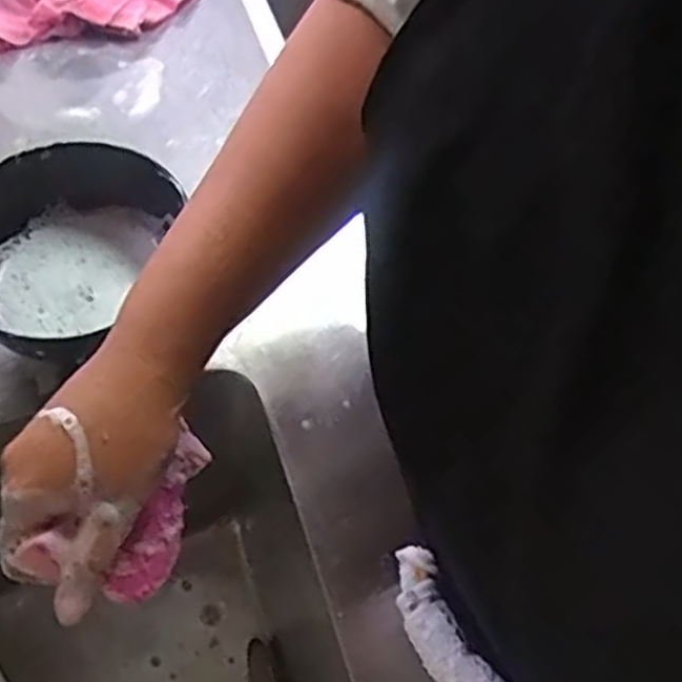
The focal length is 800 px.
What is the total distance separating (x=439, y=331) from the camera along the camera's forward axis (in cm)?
26.5

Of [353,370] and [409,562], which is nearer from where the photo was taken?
[409,562]

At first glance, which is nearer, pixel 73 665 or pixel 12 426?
pixel 12 426

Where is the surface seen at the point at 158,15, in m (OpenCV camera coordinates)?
(-0.155, -0.275, 0.666)

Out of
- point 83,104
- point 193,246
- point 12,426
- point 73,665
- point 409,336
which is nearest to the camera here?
point 409,336

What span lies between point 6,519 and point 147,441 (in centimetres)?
7.6

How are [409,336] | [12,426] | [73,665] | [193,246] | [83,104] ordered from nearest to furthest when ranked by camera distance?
1. [409,336]
2. [193,246]
3. [12,426]
4. [83,104]
5. [73,665]

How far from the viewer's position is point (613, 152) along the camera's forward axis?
19.5 cm

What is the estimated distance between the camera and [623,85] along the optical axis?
193 mm

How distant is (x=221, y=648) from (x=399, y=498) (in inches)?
12.47

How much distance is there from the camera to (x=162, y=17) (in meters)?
0.668

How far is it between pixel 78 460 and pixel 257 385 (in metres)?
0.162

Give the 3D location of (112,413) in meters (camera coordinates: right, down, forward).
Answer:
(-0.106, 0.034, 0.363)

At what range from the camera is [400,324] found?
0.938ft

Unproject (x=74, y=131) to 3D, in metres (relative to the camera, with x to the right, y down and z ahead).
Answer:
(-0.205, -0.160, 0.602)

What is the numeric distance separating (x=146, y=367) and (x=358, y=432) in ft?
0.555

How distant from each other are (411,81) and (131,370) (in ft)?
0.609

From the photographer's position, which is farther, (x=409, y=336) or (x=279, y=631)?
(x=279, y=631)

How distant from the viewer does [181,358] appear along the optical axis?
1.217 ft

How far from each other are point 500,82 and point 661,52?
5.1 cm

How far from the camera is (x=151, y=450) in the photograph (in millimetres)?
367

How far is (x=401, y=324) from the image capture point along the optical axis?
0.937 feet

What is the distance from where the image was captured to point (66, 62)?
2.069 ft
